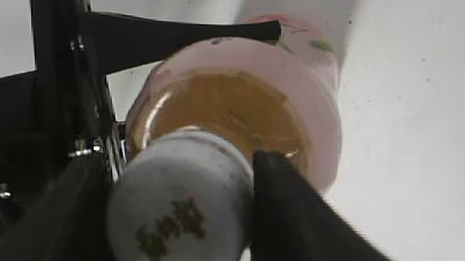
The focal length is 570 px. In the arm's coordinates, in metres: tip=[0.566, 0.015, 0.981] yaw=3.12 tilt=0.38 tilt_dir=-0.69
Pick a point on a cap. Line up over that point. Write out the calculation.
Cap: at (176, 220)
Where the gripper would land: (182, 195)
Offset right in the picture ≈ 0.003 m
Offset up in the picture ≈ 0.002 m
Picture right, in the arm's axes = (cos(yaw), sin(yaw)) = (cos(3.12), sin(3.12)) = (-1.000, 0.022)
Picture up, in the arm's axes = (-sin(yaw), cos(yaw)) = (-0.022, -1.000)
Move = offset right × picture right + offset up × picture up = 0.003 × (-1.000, 0.022) + 0.002 × (-0.022, -1.000) = (-0.003, -0.002) m
Goal = tip + move = (0.566, 0.015) + (-0.003, -0.002) = (0.563, 0.013) m
Distance to move = √((-0.003)² + (-0.002)²) = 0.004 m
Lined up to begin with (within 0.02 m)? 0.004 < 0.02, so yes
